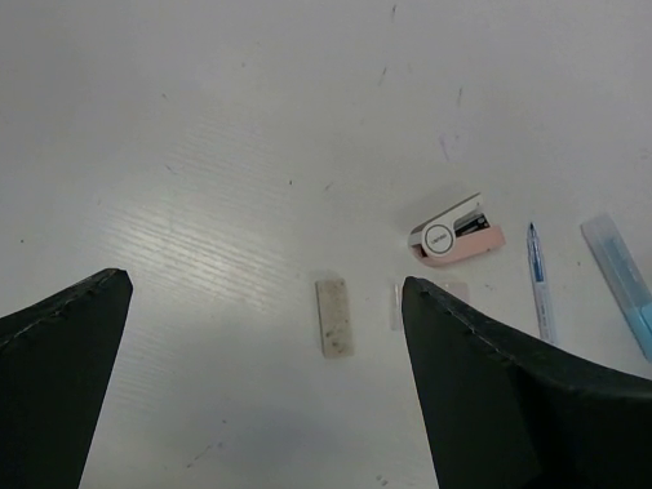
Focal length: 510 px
The distance from the fingertips to the small pink stapler is 253 mm.
Along where the gripper points, the separation between its tips and the grey eraser is 108 mm.
Relative to my fingers, the grey eraser is on my right.
